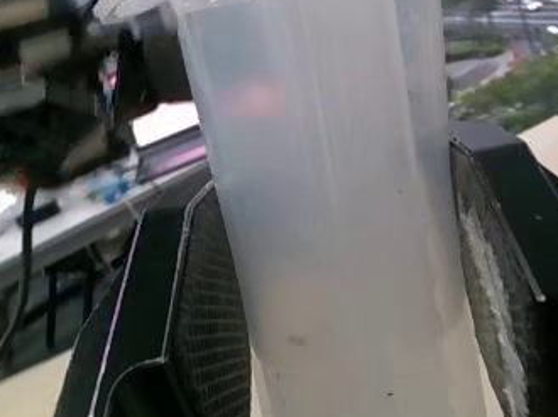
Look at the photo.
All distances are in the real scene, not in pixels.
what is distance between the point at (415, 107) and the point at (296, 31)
1.7 cm
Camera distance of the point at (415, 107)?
8.0 cm
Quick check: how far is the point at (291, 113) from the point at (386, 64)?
1.3 cm
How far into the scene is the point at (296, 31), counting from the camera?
7.7 cm
